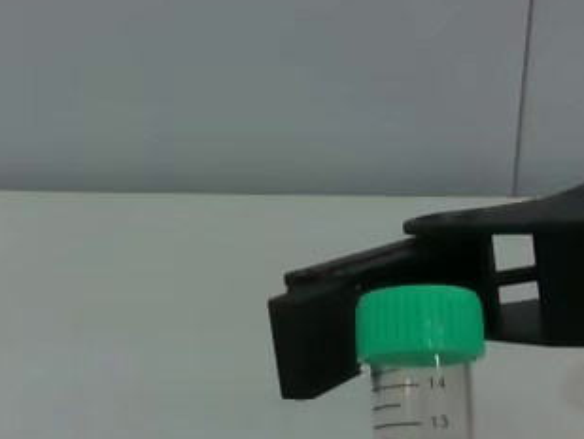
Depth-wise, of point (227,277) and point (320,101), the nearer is point (227,277).
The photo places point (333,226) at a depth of 741 mm.
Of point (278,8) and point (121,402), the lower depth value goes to point (121,402).
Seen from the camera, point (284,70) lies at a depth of 772 mm.
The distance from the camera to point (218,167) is 801 mm.
